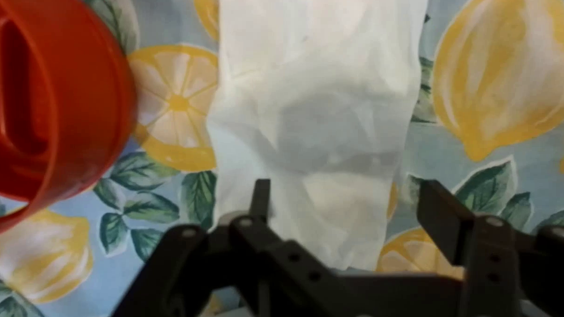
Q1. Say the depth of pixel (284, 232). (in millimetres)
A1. 193

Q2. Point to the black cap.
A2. can't see any black cap

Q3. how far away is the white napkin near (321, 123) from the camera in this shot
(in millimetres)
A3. 177

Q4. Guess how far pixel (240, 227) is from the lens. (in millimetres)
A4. 116

